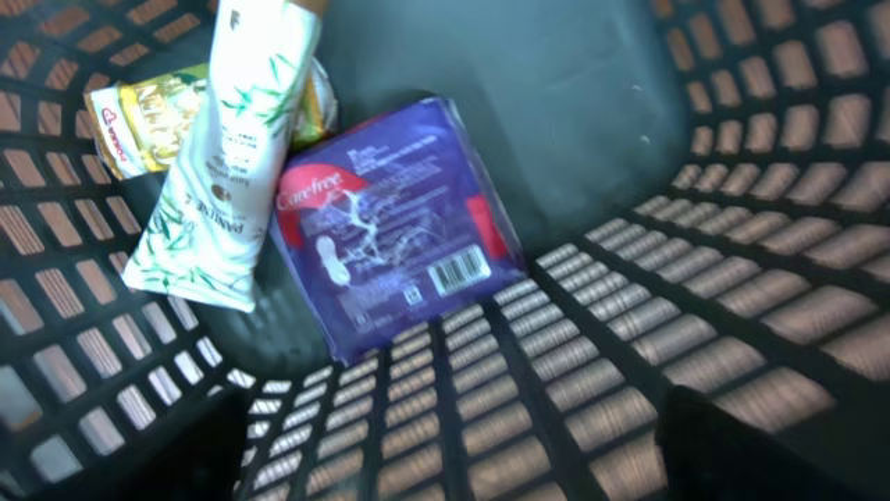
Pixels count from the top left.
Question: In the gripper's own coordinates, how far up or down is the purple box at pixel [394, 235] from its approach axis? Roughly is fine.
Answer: You'd move 0.03 metres down.

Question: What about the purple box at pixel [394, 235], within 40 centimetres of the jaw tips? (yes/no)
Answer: Yes.

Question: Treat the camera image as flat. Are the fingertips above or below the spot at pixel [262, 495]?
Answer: In the camera image, the fingertips are above the spot at pixel [262, 495].

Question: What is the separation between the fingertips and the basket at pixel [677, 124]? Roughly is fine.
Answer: My estimate: 0.29 metres.

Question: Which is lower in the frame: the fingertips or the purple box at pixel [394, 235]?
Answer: In the frame, the fingertips appear lower than the purple box at pixel [394, 235].

